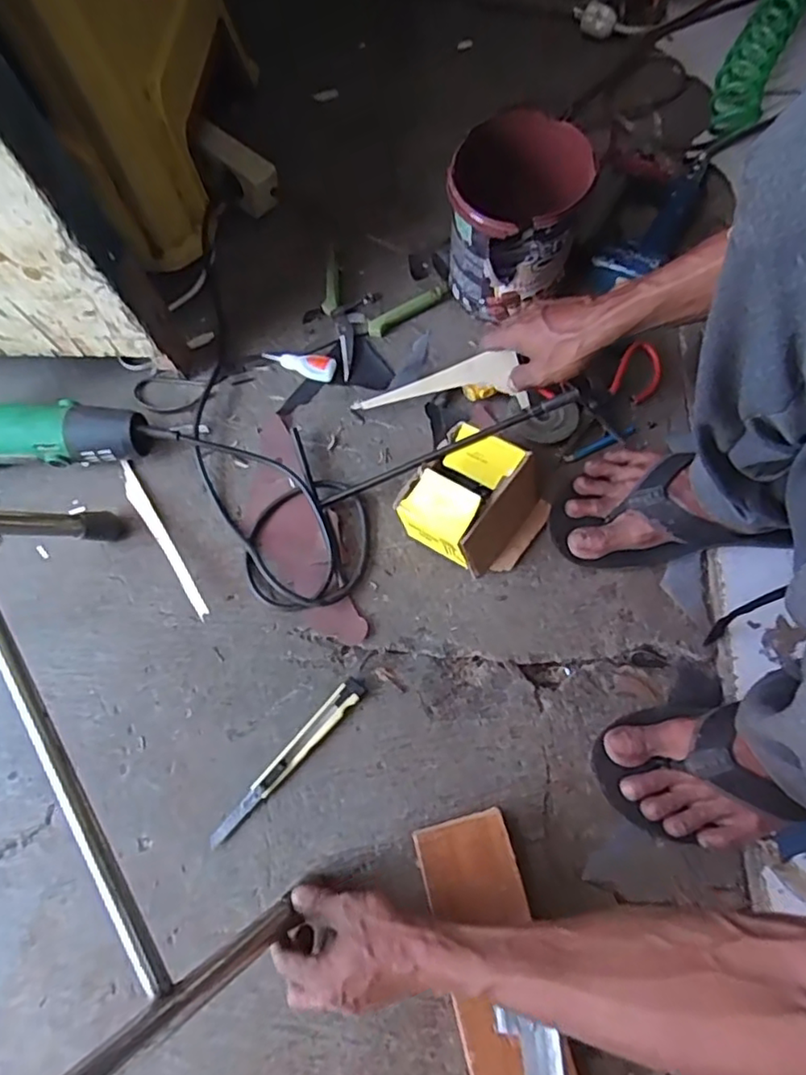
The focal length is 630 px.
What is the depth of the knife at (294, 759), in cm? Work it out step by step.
Edges: (360, 682), (209, 843)
Actual size across the line of sight ~ 19.9 cm
Size in the image = sqrt((360 - 209)**2 + (843 - 682)**2) = 221 px
Depth = focal length * actual size / size in the image = 630 * 19.9 / 221 = 56.7 cm
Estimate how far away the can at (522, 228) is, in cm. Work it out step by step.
Edges: (542, 112), (472, 316)
Actual size across the line of sight ~ 23.2 cm
Size in the image = sqrt((542 - 472)**2 + (316 - 112)**2) = 216 px
Depth = focal length * actual size / size in the image = 630 * 23.2 / 216 = 67.7 cm
